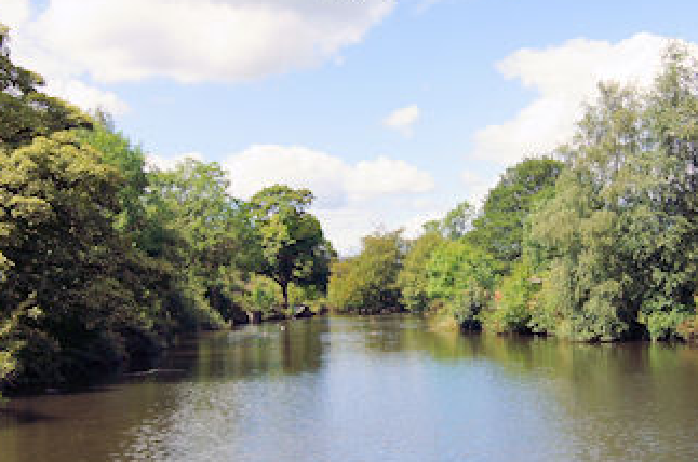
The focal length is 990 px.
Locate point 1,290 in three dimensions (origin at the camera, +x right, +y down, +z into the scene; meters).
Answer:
(-9.31, 1.62, 27.47)

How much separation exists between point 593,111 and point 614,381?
19.4m

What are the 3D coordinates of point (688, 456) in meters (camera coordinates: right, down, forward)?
(5.77, 3.84, 16.23)

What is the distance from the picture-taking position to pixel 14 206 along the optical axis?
26689 millimetres

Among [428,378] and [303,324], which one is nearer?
[428,378]

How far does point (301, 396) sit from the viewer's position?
27.5m

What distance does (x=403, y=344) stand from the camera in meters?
48.2

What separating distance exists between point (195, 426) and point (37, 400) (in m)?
7.03

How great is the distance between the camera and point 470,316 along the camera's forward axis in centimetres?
5928

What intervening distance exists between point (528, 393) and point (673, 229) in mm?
18549

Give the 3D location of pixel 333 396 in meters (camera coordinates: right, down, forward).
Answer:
(-0.37, 4.57, 27.24)

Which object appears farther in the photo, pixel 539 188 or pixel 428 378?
pixel 539 188

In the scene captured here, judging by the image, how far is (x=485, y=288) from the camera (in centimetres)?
6050

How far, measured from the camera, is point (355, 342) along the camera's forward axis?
50902 millimetres

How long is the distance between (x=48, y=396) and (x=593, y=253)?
24.3 meters

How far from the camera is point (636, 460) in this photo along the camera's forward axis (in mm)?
16171

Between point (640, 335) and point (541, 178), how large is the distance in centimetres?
2834

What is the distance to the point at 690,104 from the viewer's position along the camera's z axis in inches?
1692

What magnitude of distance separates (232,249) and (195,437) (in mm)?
48776

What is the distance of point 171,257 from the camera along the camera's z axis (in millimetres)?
49691
